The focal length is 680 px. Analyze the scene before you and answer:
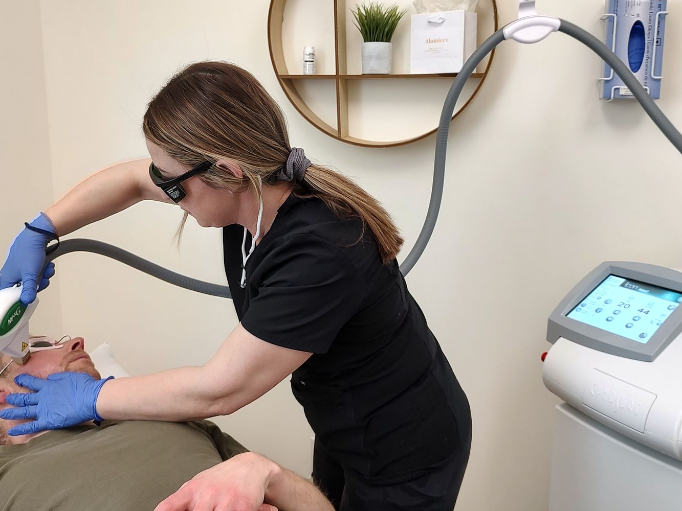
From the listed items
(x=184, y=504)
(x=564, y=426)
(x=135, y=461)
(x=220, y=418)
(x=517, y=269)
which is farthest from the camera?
(x=220, y=418)

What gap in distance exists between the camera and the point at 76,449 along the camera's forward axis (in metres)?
1.19

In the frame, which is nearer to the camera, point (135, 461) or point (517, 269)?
point (135, 461)

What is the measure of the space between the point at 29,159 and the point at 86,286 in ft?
1.46

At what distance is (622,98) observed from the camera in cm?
165

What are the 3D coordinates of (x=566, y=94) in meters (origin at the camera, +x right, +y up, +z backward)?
(0.58, 0.42, -1.73)

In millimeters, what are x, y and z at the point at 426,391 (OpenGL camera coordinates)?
(155, -244, -1242)

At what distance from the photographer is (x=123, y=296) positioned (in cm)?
222

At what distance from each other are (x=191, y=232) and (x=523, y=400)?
1.10m

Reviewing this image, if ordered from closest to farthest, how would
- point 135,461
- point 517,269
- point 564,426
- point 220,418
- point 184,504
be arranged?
1. point 184,504
2. point 135,461
3. point 564,426
4. point 517,269
5. point 220,418

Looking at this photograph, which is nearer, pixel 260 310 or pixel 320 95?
pixel 260 310

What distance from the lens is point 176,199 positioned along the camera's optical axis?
1129 mm

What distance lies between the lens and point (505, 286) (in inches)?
74.4

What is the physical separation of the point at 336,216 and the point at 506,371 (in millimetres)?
1059

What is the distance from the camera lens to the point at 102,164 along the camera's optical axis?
83.8 inches

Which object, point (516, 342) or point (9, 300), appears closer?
point (9, 300)

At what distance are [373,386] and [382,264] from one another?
0.22 metres

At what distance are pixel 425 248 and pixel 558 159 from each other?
0.42 m

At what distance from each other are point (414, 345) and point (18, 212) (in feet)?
4.54

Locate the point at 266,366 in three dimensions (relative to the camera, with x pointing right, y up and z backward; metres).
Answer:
(-0.11, -0.17, -1.03)

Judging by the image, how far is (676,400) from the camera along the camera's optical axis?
1176 mm

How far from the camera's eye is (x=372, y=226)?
110cm

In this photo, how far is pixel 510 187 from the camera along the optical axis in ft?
5.98
